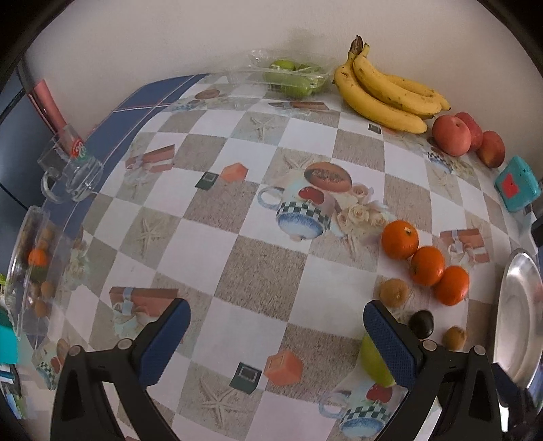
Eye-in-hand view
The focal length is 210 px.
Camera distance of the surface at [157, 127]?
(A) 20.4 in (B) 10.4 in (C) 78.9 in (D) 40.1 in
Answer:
(B) 10.4 in
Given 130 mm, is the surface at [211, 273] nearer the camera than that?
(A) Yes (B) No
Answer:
(B) No
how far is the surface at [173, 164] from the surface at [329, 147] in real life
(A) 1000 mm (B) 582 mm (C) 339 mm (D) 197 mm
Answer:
(D) 197 mm
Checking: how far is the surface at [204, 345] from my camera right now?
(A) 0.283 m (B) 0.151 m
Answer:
(B) 0.151 m
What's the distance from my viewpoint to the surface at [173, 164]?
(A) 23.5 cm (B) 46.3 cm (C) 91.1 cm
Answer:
(A) 23.5 cm
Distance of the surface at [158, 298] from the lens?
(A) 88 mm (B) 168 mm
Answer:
(B) 168 mm
